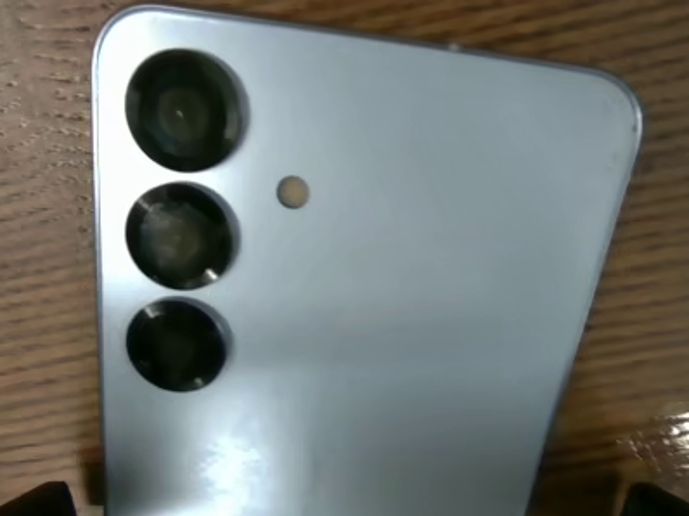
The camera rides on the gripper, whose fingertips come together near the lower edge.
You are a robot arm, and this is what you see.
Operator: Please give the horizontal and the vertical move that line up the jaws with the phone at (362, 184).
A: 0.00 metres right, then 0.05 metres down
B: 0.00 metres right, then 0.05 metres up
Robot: B
